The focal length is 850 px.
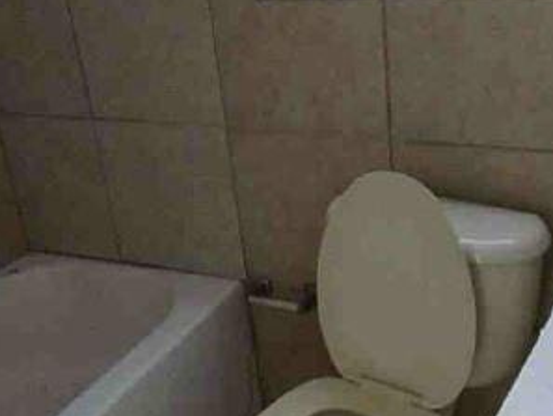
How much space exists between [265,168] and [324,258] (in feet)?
0.96

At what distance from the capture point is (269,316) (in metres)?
2.01

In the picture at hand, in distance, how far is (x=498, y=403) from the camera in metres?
1.79

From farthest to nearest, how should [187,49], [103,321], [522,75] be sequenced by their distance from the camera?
[103,321]
[187,49]
[522,75]

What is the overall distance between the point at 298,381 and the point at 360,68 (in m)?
0.81

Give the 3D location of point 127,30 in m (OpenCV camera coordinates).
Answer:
(-0.32, -0.38, 1.87)

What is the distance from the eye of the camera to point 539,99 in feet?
4.94

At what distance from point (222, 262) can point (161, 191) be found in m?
0.22

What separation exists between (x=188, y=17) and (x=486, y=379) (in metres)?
0.94

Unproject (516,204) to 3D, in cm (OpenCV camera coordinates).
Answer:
(45, -1, 160)

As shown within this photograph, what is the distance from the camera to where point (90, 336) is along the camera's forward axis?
2.21 metres

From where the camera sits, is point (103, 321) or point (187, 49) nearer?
point (187, 49)

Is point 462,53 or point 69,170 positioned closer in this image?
point 462,53

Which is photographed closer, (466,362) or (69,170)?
(466,362)

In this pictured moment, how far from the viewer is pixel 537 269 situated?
1523mm

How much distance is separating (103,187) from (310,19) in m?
0.72

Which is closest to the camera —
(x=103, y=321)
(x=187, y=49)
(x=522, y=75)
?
(x=522, y=75)

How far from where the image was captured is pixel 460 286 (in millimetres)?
1481

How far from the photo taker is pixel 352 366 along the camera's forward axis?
169 centimetres

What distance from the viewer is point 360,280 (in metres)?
1.61

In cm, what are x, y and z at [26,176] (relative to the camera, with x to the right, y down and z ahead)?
(-64, -8, 219)

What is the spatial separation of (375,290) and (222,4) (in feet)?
2.13

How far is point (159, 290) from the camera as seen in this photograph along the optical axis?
2077 millimetres
